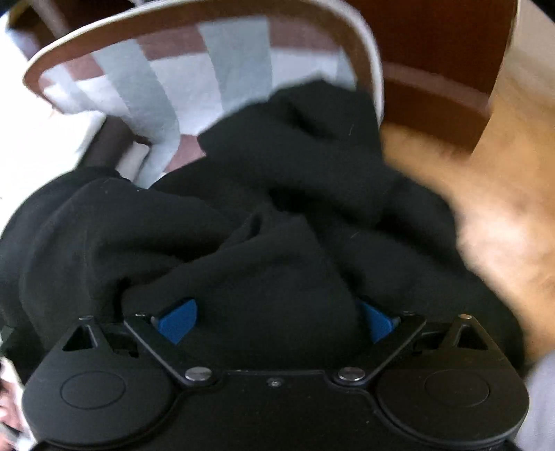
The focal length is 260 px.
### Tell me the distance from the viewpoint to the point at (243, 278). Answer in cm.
11.6

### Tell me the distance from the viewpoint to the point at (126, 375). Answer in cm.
5.0

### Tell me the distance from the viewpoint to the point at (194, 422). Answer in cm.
4.4

